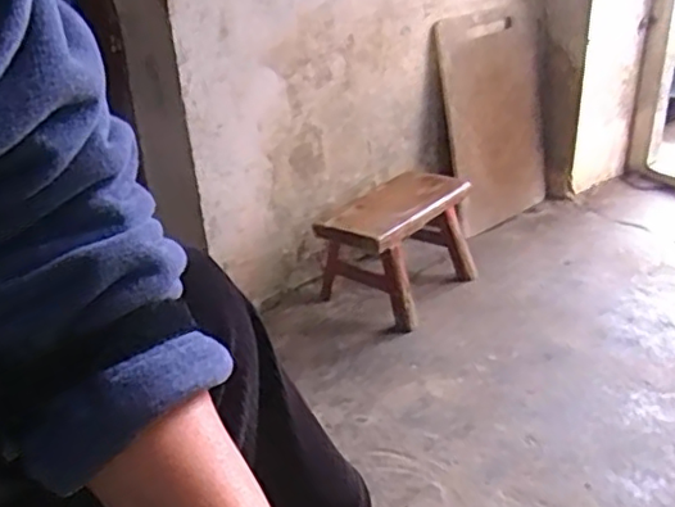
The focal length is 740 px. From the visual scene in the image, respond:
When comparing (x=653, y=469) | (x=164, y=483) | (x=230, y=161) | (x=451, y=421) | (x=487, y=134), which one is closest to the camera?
(x=164, y=483)

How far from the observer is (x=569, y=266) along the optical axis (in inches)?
53.18

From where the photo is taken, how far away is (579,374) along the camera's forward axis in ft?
3.520

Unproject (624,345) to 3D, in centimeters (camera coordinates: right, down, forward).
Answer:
(44.6, 14.4, 112.8)

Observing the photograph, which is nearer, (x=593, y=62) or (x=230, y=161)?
(x=230, y=161)

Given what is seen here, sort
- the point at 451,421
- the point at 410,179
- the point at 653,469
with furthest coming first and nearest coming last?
the point at 410,179
the point at 451,421
the point at 653,469

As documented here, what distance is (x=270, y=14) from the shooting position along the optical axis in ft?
3.619

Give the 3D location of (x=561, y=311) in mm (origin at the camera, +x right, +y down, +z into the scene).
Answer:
(368, 96, 1198)

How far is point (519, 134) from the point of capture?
145.8cm

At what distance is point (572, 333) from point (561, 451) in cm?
27.6

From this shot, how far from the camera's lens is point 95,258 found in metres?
0.316

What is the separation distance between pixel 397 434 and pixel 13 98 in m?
0.790

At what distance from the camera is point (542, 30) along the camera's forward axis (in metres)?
1.490

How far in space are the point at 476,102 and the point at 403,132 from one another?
17.7 cm

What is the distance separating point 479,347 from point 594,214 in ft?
1.904

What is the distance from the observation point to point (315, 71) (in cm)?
118.9

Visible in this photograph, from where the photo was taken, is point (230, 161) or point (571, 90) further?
point (571, 90)

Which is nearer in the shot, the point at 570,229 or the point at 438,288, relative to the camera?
the point at 438,288

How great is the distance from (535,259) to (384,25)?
500 mm

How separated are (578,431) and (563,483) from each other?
10.5 cm

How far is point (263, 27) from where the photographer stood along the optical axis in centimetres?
110.6

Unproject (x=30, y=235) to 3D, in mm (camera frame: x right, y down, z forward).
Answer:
(-127, -7, 309)

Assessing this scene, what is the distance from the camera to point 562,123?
1.547 m
